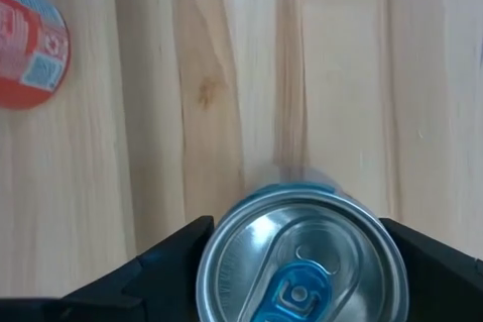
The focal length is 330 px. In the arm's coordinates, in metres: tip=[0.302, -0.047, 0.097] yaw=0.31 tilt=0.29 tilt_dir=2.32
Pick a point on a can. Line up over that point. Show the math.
Can: pixel (304, 282)
Going straight down, the gripper lands at: (295, 230)
Offset right in the image ≈ 0.004 m
Offset up in the image ≈ -0.005 m
Image right, in the arm's axes = (cos(yaw), sin(yaw)) = (cos(0.31), sin(0.31)) = (0.952, 0.305)
Image up, in the arm's axes = (-sin(yaw), cos(yaw)) = (-0.305, 0.952)
Move = offset right * image right + offset up * image up = 0.004 * (0.952, 0.305) + (-0.005) * (-0.305, 0.952) = (0.005, -0.004) m
Target = tip + move = (0.302, -0.047) + (0.005, -0.004) = (0.307, -0.051) m
Length of the move = sqrt(0.005^2 + (-0.004)^2) = 0.006 m
Lined up before moving (within 0.02 m)? 0.006 < 0.02, so yes
